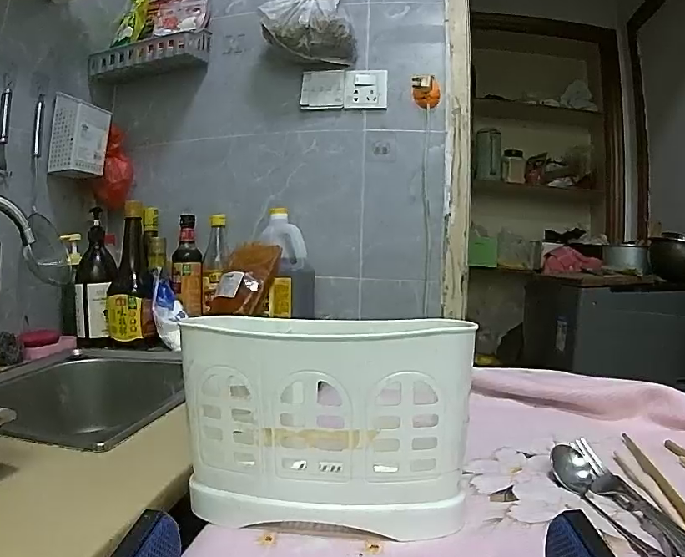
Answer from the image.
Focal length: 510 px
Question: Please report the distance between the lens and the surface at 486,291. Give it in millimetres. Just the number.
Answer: 2241

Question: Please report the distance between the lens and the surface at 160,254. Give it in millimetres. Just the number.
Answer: 956

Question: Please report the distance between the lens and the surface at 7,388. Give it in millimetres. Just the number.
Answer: 631

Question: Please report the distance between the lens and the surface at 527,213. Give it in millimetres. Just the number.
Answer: 2235

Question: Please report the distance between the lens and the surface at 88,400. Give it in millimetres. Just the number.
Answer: 785

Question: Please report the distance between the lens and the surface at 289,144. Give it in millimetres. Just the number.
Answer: 1018

